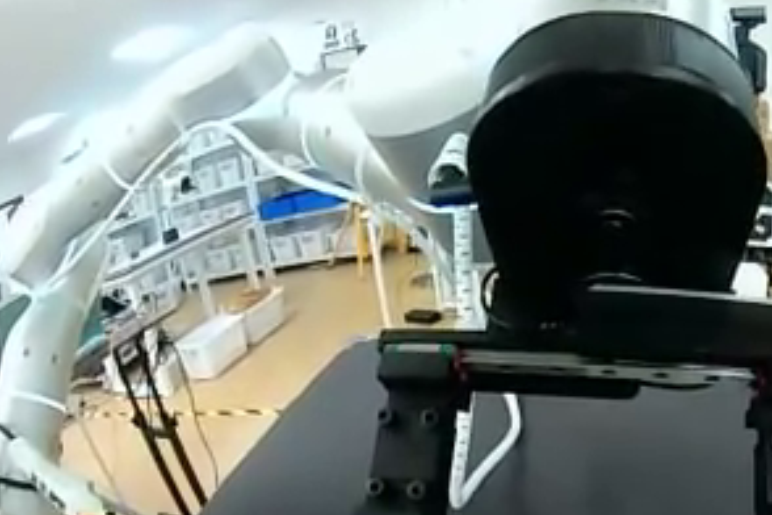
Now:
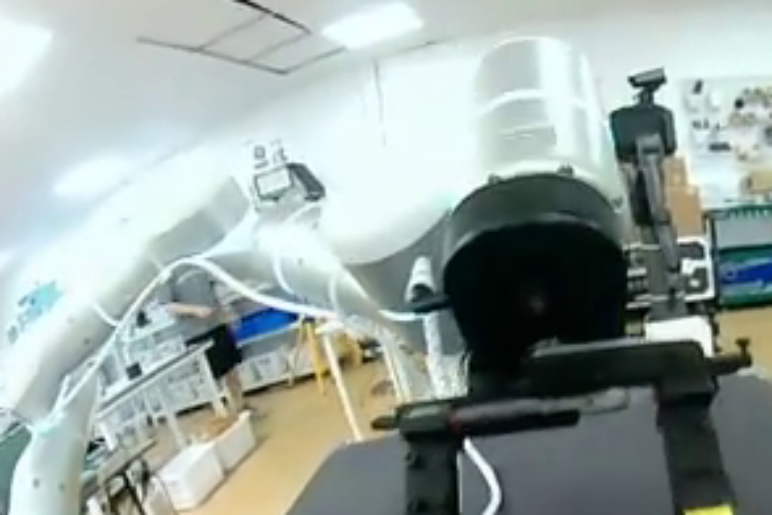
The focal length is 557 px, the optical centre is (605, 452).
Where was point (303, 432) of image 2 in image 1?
[334, 314]
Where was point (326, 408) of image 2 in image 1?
[362, 294]
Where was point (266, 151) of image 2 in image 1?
[338, 31]
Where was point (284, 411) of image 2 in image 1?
[319, 290]
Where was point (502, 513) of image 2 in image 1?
[520, 452]
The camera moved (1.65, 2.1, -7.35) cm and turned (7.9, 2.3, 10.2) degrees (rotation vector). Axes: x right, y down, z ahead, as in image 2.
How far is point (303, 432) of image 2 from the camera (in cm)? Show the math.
Same point in image 1: (334, 314)
Lens distortion: too large to triangulate
Depth ≈ 308.3 cm
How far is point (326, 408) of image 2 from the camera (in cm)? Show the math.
Same point in image 1: (362, 294)
Lens distortion: too large to triangulate
Depth ≈ 338.1 cm
